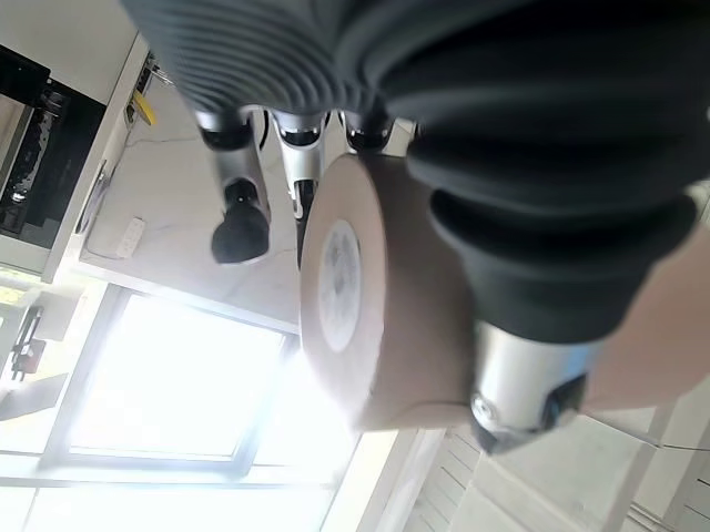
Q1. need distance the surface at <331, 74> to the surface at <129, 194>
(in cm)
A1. Around 148.8 centimeters

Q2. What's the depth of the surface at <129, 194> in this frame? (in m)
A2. Around 1.255 meters

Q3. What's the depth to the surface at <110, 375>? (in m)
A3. Around 1.455 meters

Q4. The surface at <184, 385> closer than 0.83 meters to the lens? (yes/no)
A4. No

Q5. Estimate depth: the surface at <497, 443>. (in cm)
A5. Around 8.1 centimeters

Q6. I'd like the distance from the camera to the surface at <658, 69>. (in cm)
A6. Around 3.9 centimeters

